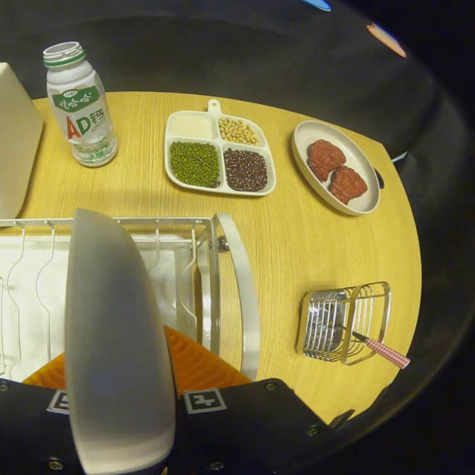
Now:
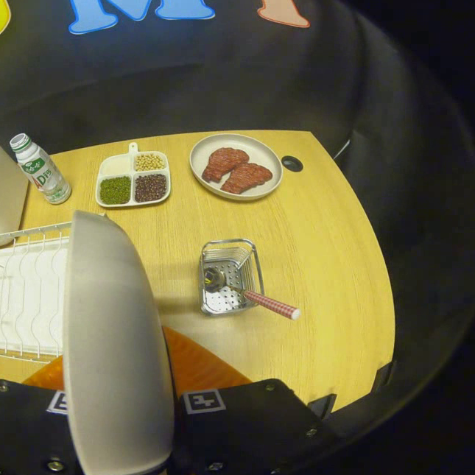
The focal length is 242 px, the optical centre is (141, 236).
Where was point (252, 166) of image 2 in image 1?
[351, 171]
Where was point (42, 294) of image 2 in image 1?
hidden
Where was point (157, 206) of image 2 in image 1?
[256, 201]
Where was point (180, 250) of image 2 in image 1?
[285, 268]
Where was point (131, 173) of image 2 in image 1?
[217, 141]
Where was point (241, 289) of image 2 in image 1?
[340, 328]
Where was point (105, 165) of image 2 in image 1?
[175, 121]
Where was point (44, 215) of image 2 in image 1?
[67, 186]
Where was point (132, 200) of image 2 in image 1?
[224, 184]
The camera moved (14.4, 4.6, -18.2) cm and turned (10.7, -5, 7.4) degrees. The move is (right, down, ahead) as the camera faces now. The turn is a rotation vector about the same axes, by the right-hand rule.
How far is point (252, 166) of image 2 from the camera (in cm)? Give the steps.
Match in image 1: (351, 171)
Lens distortion: too large to triangulate
Estimated depth ≈ 46.3 cm
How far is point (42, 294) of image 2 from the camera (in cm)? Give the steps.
Match in image 1: hidden, so can't triangulate
Estimated depth ≈ 40.7 cm
